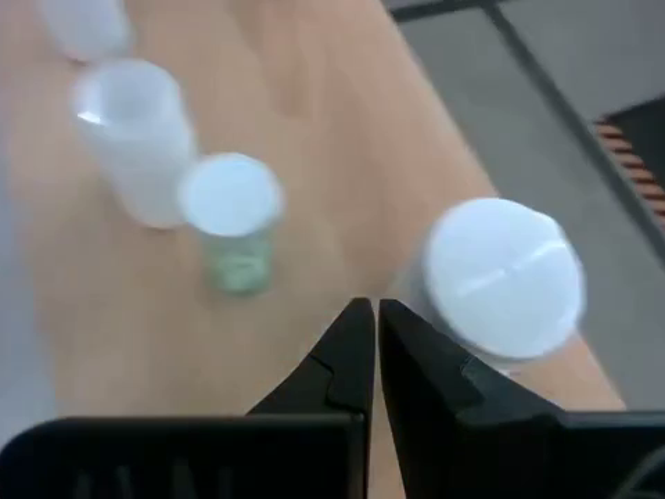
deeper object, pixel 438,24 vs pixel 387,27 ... pixel 438,24
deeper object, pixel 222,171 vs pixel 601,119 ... pixel 601,119
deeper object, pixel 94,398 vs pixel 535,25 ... pixel 535,25
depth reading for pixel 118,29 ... 203 mm
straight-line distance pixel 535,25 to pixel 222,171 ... 1978 mm
